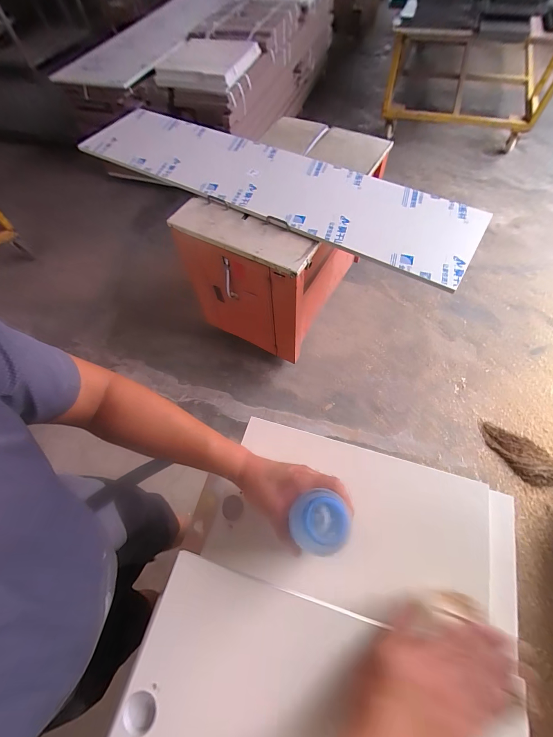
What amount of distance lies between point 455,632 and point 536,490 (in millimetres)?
1564

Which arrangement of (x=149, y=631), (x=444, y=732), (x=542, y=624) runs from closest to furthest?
(x=444, y=732) < (x=149, y=631) < (x=542, y=624)

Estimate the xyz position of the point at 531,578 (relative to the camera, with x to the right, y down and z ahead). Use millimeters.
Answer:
(1123, 924, 1314)

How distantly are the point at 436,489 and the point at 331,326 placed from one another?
4.834ft

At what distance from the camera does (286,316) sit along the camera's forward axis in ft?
4.69

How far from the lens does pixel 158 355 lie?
6.782 feet

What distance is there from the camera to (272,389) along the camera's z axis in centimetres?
172.2

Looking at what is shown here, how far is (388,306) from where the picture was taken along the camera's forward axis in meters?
1.96

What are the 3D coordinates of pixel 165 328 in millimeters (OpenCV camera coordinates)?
(-804, -288, 2151)

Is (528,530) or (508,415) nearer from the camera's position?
(528,530)

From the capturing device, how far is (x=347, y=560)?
1.548ft

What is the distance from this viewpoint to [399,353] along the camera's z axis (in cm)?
180.0

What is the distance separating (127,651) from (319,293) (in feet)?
5.13

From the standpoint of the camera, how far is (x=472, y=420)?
1.62 meters

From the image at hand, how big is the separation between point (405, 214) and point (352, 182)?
0.26 m

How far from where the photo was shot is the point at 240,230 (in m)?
1.17

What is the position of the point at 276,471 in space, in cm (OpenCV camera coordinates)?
(0.0, 13.8, 39.9)

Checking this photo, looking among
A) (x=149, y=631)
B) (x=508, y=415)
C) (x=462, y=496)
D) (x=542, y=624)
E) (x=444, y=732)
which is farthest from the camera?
(x=508, y=415)

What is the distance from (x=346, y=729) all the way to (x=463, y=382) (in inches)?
69.78

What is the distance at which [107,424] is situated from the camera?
42.1cm

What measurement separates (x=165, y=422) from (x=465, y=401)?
1.74 m

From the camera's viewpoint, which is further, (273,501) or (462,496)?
(462,496)

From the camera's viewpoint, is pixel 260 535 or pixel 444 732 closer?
pixel 444 732
